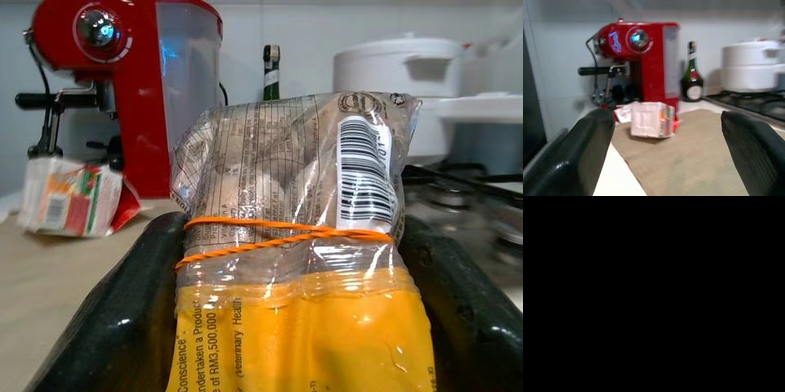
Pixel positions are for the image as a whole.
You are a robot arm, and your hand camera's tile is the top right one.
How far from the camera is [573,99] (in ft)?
2.136

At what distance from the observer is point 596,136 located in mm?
72

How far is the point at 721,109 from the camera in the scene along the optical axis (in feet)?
1.832

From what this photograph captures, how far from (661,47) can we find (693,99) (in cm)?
27.3

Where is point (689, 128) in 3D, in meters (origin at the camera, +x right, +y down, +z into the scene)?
(0.085, 0.071, 0.394)

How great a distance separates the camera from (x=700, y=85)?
659mm

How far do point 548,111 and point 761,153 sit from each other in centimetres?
72.3

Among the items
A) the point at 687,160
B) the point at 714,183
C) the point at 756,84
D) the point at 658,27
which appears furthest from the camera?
the point at 756,84

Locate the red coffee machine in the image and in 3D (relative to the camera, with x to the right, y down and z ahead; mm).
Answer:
(641, 60), at (-35, -109, 484)

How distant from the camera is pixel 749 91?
1.901 ft

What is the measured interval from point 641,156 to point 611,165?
5.1cm

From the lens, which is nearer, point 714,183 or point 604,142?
point 604,142

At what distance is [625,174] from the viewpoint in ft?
0.787

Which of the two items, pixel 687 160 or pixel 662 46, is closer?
pixel 687 160

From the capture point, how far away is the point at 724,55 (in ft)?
2.055

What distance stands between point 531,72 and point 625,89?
0.311 m

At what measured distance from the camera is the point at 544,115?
63.5cm

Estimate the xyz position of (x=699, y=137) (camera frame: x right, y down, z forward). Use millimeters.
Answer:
(95, 80, 346)
